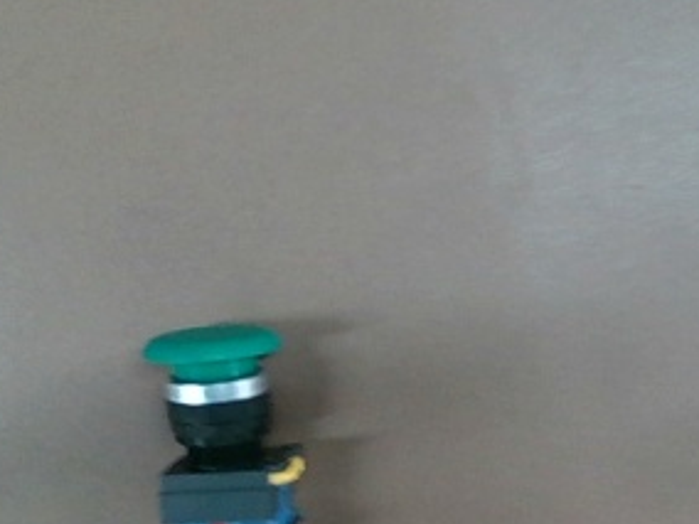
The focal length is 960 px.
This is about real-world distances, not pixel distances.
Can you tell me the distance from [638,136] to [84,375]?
18.2cm

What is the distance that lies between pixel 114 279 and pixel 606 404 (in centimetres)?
15.4

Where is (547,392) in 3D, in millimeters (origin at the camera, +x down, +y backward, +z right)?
(39, -282, 60)

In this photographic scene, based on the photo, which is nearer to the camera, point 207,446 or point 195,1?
point 207,446

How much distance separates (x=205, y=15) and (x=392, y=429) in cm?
13.4

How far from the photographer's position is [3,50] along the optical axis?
0.305 meters

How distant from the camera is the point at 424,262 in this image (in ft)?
0.942

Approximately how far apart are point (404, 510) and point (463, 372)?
0.047m

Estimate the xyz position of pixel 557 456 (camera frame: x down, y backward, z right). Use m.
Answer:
(0.059, -0.281, 0.063)

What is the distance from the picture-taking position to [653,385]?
27.7cm

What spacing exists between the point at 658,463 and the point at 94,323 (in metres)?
0.177

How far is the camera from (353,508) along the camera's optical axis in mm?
291

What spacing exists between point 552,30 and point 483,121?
33mm

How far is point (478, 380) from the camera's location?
28.5 cm

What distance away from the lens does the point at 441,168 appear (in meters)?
0.286

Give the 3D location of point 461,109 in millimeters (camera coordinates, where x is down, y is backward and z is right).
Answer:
(-44, -285, 33)

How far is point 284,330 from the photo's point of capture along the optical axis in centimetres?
29.4

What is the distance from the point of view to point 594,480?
280 millimetres

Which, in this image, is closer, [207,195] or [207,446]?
[207,446]

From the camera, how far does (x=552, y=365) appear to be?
0.923ft
